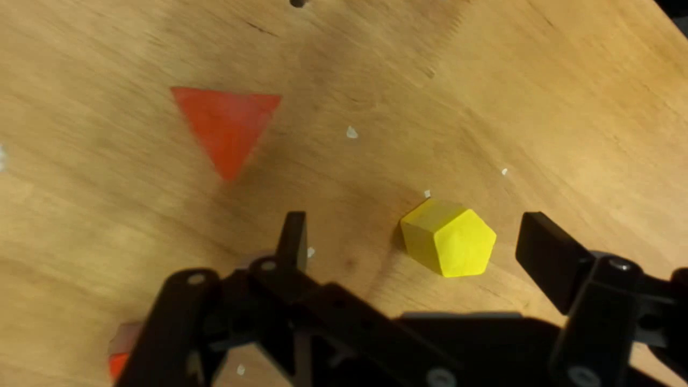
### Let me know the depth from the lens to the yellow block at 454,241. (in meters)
Approx. 0.215 m

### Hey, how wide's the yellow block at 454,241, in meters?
Approx. 0.054 m

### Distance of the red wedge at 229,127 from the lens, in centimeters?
Approx. 20.9 cm

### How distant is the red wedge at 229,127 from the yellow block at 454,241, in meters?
Approx. 0.136 m

